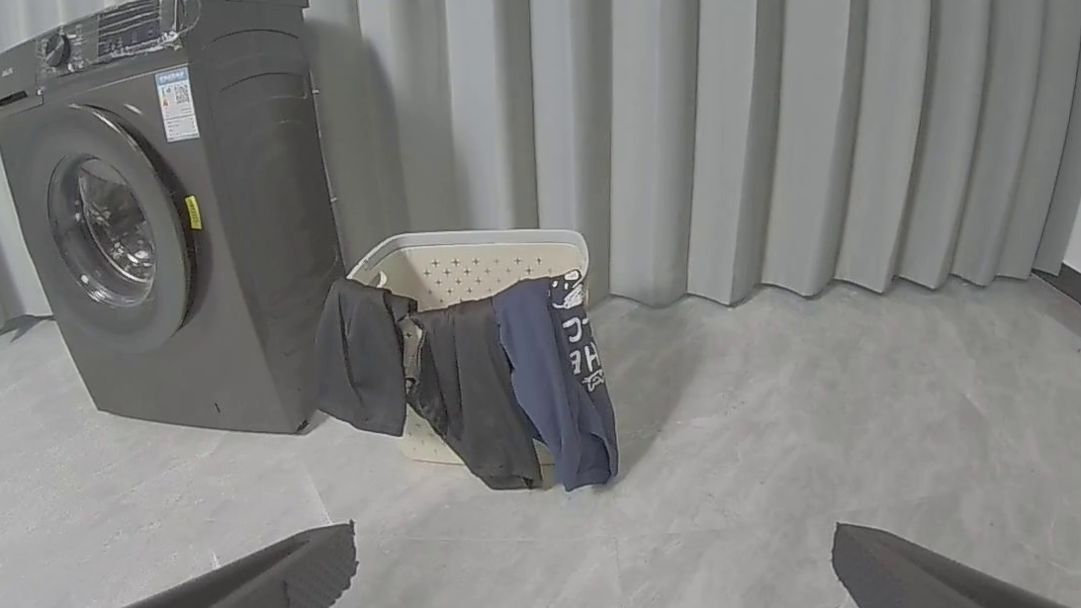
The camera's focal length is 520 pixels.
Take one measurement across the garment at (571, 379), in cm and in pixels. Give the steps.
Actual size ≈ 13.4 cm
Endpoints: (514, 393), (603, 372)
Size in pixels = √((603 - 514)² + (393 - 372)²) = 91 px
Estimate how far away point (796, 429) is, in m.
0.918
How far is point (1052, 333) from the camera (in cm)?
114.3
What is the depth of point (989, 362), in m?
1.053
